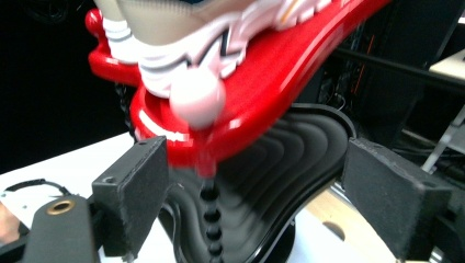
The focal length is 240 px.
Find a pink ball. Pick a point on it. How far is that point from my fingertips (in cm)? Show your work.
Where the fingertips would meet: pixel (250, 149), depth ≈ 11.2 cm
Pink ball: pixel (199, 99), depth ≈ 12.0 cm
Ahead = object depth − fingertip depth = 12.0 − 11.2 = 0.8 cm
Right of the fingertips ≈ -2.5 cm
Down from the fingertips ≈ -2.5 cm
Distance = √(ahead² + right² + down²) = √(0.8² + (-2.5)² + (-2.5)²) = 3.6 cm
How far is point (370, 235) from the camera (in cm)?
44.4
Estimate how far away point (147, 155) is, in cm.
8.1
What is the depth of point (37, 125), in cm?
106.3
